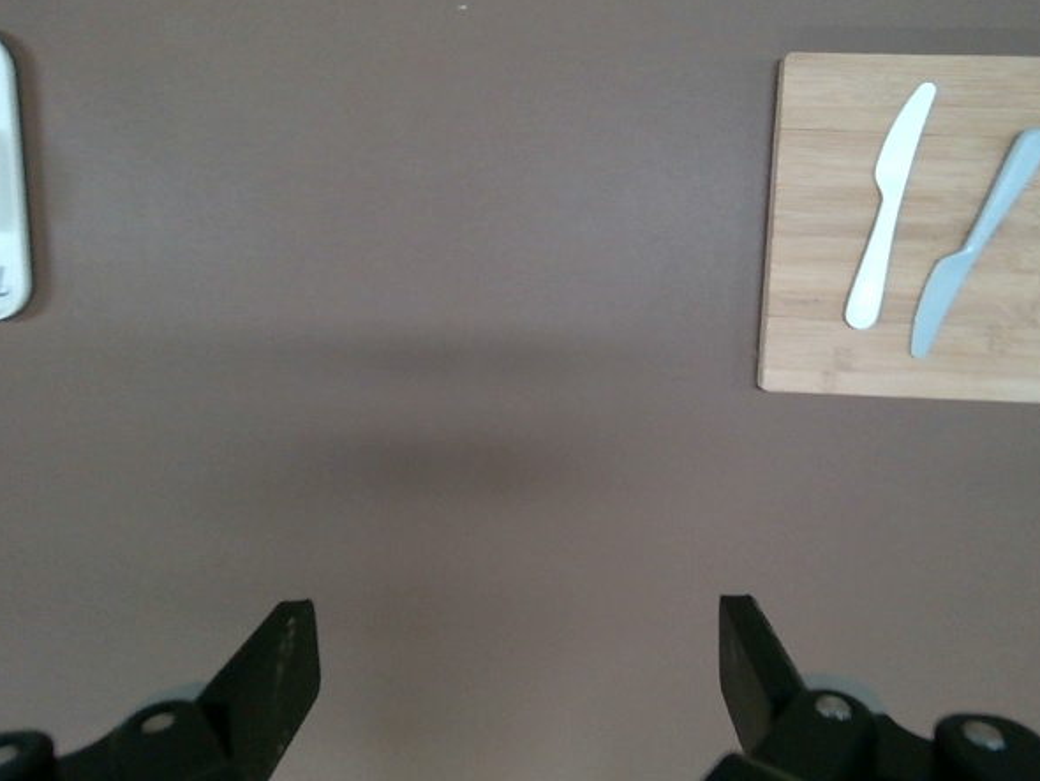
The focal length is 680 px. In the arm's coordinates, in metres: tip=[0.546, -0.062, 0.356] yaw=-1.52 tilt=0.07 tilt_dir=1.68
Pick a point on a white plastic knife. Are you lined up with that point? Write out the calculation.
White plastic knife: pixel (898, 154)
Going straight down, the gripper lands at: (577, 382)
Offset right in the image ≈ 0.223 m
Offset up in the image ≈ 0.161 m
Image right, in the arm's axes = (cos(yaw), sin(yaw)) = (cos(-1.52), sin(-1.52)) = (0.051, -0.999)
Image up, in the arm's axes = (-sin(yaw), cos(yaw)) = (0.999, 0.051)
Move = offset right × image right + offset up × image up = 0.223 × (0.051, -0.999) + 0.161 × (0.999, 0.051) = (0.172, -0.215) m
Goal = tip + move = (0.546, -0.062) + (0.172, -0.215) = (0.718, -0.277) m
Distance to move = √(0.172² + (-0.215)²) = 0.275 m
Lined up (within 0.02 m)? 0.275 ≥ 0.02, so no
